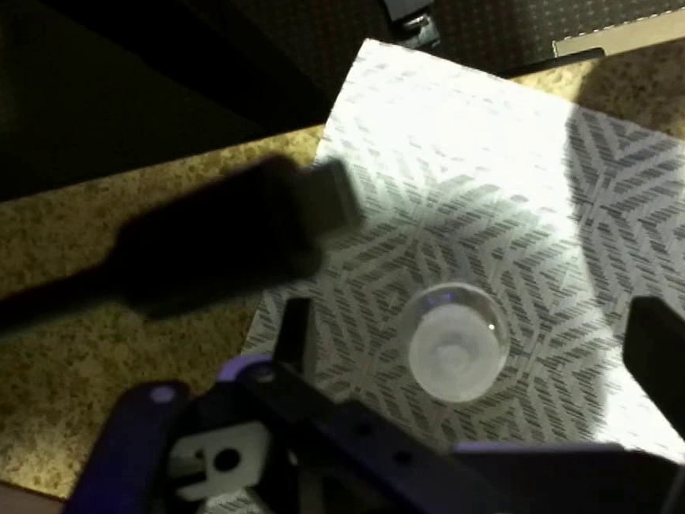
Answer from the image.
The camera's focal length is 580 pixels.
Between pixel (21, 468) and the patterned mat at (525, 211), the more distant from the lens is pixel (21, 468).
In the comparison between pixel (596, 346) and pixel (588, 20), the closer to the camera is pixel (596, 346).
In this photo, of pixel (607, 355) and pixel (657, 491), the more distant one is pixel (607, 355).
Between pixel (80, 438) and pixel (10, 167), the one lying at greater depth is pixel (10, 167).
